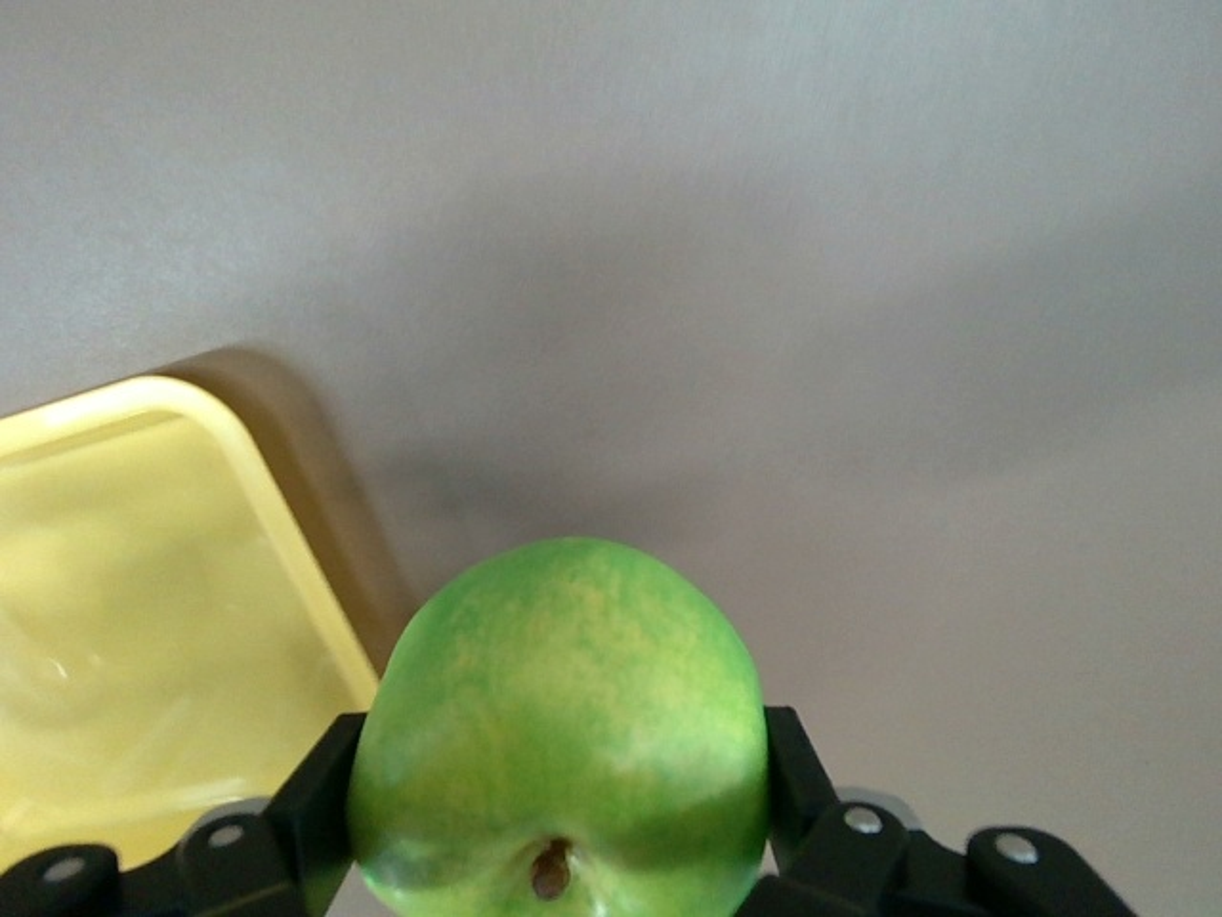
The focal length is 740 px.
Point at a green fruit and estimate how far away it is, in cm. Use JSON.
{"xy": [558, 755], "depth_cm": 11.9}
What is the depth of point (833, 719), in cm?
35.9
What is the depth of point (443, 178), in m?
0.271
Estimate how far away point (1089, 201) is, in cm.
25.5
